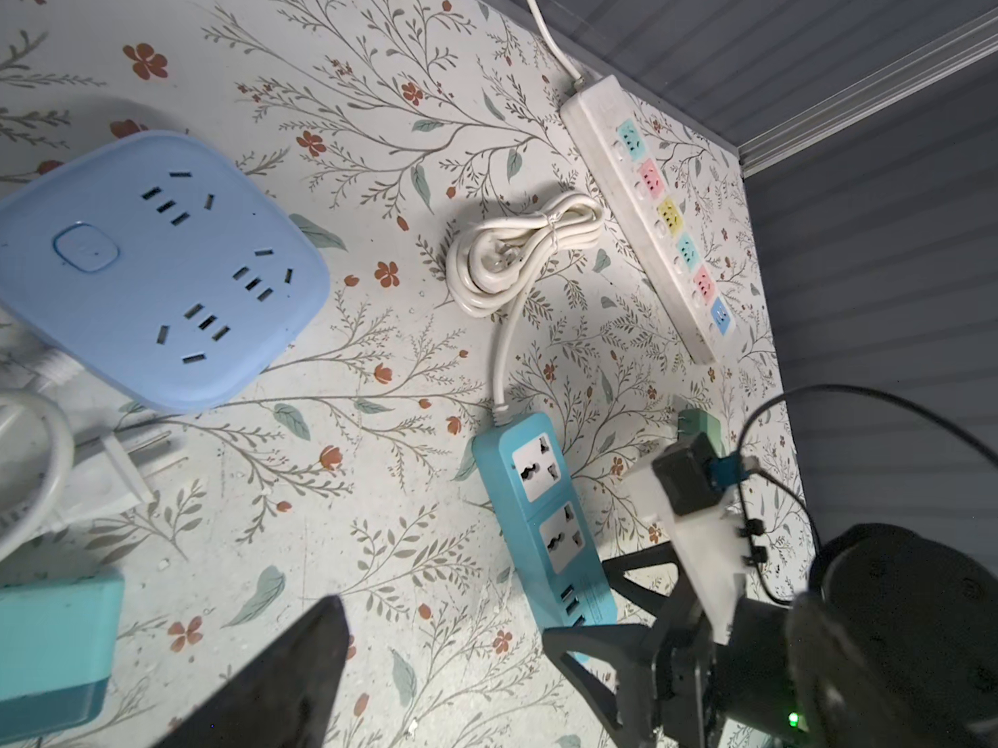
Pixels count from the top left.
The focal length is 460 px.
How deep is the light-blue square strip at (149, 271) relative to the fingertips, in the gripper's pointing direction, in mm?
124 mm
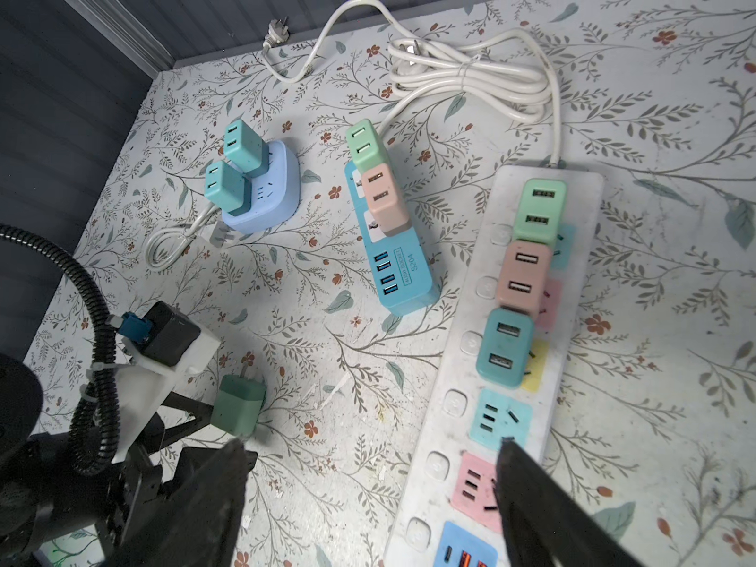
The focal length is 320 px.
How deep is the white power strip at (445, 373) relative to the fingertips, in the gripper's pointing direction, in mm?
120 mm
